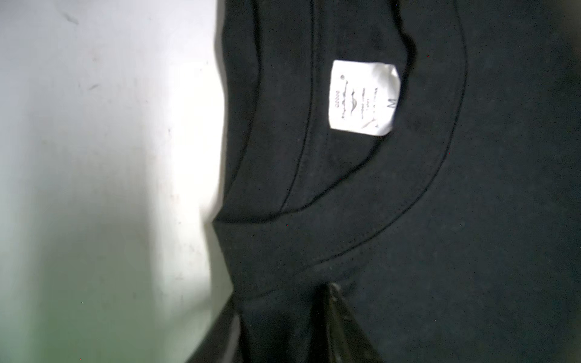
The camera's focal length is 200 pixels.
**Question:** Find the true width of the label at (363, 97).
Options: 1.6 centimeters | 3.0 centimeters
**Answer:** 3.0 centimeters

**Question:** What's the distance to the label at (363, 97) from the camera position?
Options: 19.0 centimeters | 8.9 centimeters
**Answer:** 8.9 centimeters

